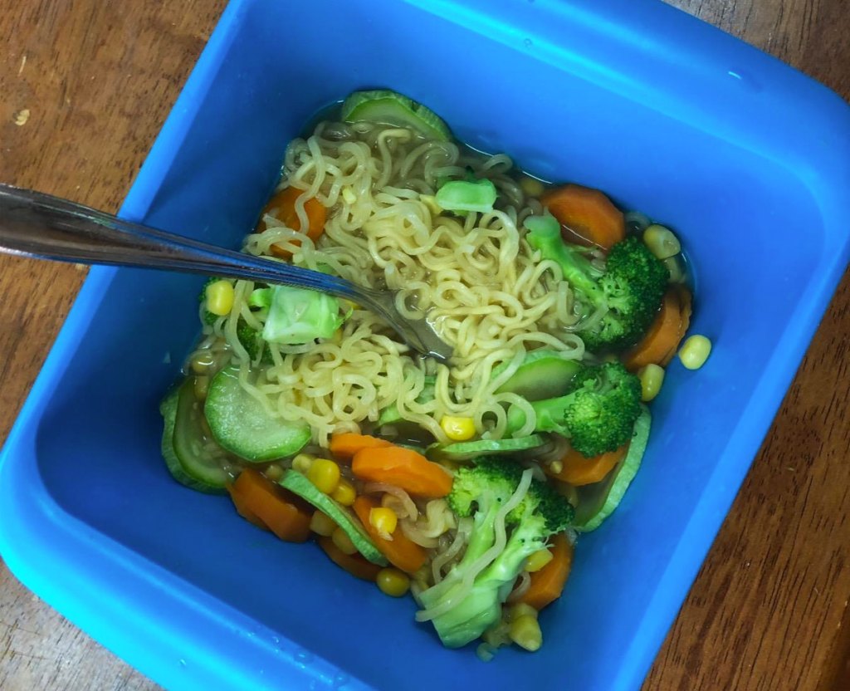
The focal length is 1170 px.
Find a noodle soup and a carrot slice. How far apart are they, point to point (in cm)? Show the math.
Noodle soup: at (417, 419), depth ≈ 35.9 cm
Carrot slice: at (402, 471), depth ≈ 34.8 cm
Gap in the image plane ≈ 1.5 cm
Depth gap = 35.9 - 34.8 = 1.1 cm
Total distance = √(gap in the image plane² + depth gap²) = √(1.5² + 1.1²) = 1.9 cm
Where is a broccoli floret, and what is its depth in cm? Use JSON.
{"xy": [481, 544], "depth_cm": 34.5}
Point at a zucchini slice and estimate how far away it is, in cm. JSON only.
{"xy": [394, 112], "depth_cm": 36.6}
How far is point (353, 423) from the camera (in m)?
0.361
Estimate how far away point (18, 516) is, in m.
0.311
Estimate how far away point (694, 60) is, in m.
0.309
